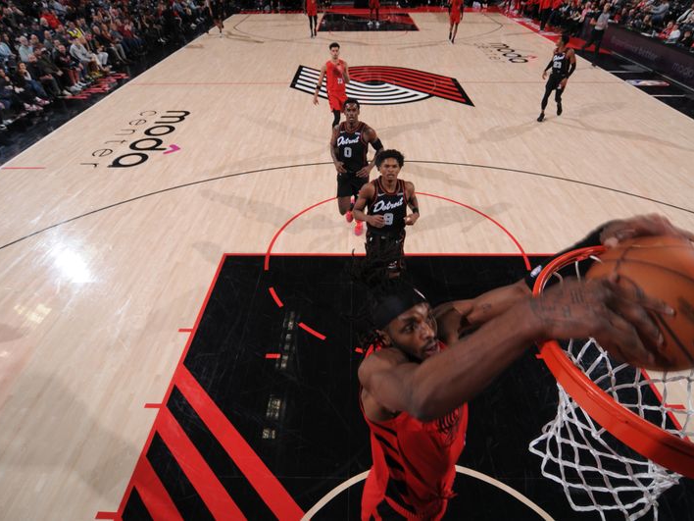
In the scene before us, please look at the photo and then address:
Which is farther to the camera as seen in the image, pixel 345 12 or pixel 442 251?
pixel 345 12

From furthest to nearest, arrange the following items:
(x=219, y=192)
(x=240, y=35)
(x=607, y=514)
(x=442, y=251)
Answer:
1. (x=240, y=35)
2. (x=219, y=192)
3. (x=442, y=251)
4. (x=607, y=514)

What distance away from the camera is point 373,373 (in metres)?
1.49

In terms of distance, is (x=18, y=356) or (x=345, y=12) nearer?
(x=18, y=356)

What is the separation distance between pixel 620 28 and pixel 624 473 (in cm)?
1681

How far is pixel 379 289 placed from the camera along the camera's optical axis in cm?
222

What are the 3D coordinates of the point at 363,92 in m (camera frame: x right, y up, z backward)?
(0.44, 4.53, -11.43)

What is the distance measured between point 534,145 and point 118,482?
28.7 feet

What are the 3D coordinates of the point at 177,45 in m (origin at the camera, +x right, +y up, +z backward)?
(-6.61, 8.40, -16.61)

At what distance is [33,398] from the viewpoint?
4.07 metres

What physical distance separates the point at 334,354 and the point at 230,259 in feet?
7.15

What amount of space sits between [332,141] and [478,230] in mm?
2455

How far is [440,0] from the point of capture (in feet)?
78.9

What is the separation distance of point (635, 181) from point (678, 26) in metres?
10.3

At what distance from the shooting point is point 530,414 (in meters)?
3.76

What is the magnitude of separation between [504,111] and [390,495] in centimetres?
998

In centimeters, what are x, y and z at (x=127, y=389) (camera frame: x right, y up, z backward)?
(-212, -125, -412)

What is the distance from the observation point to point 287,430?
3.71 metres

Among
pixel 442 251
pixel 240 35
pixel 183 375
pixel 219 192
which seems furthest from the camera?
pixel 240 35

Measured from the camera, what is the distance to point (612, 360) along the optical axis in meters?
3.83

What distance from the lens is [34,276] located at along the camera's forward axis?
18.1 ft

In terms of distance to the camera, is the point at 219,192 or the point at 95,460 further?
the point at 219,192

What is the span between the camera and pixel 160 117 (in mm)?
10071
